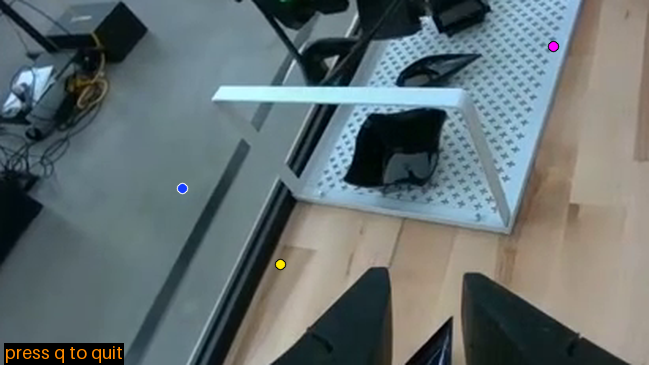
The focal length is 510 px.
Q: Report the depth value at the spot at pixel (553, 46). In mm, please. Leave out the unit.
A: 495
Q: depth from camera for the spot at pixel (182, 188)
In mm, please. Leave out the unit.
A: 2179
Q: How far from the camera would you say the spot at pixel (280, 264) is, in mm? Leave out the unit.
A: 507
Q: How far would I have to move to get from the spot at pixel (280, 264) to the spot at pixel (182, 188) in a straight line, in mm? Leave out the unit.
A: 1756
